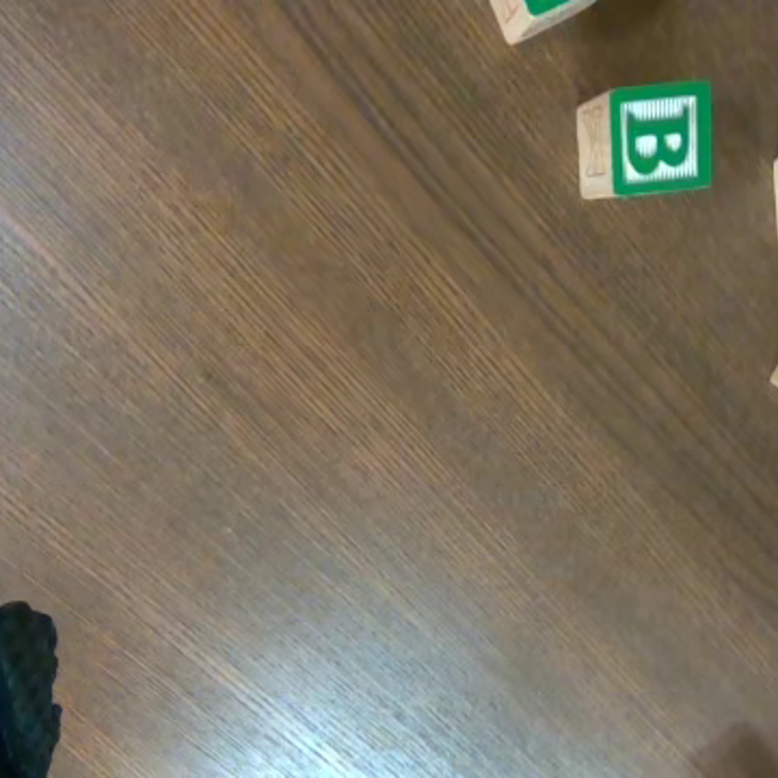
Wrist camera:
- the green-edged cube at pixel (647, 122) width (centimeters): 4
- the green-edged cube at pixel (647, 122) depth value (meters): 0.20
